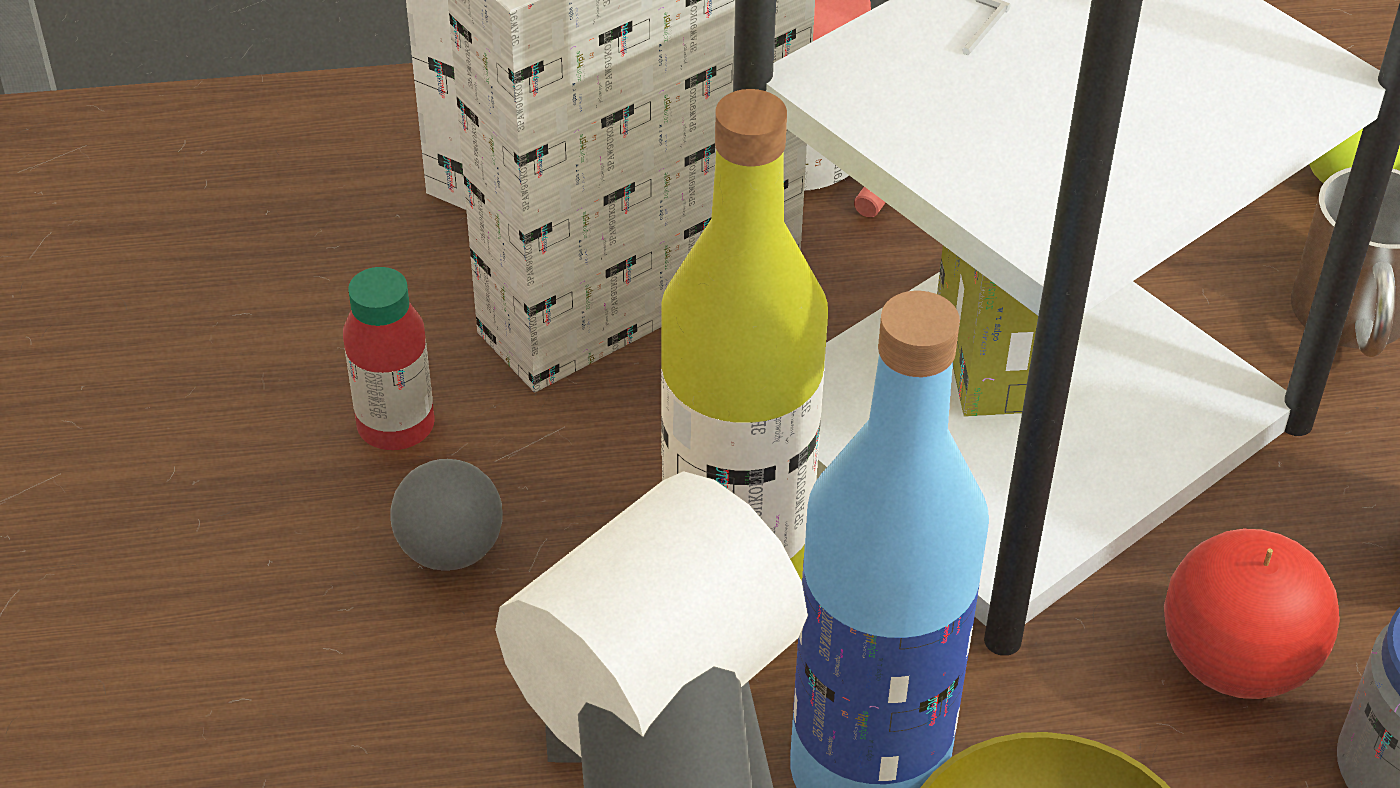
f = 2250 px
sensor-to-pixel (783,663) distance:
44 inches
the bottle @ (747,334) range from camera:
39 inches
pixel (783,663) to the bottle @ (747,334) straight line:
8 inches
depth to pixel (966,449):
47 inches
